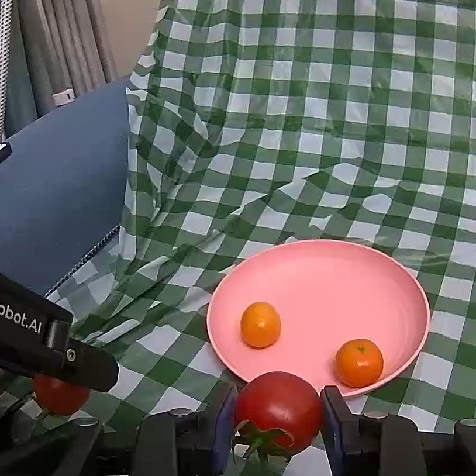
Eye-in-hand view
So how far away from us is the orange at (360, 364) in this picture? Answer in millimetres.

328 mm

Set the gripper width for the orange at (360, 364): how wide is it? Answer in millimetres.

38 mm

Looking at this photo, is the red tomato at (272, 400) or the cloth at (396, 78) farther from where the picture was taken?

The cloth

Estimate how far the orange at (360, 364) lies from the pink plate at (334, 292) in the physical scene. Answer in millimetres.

111 mm

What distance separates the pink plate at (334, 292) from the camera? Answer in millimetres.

424 mm

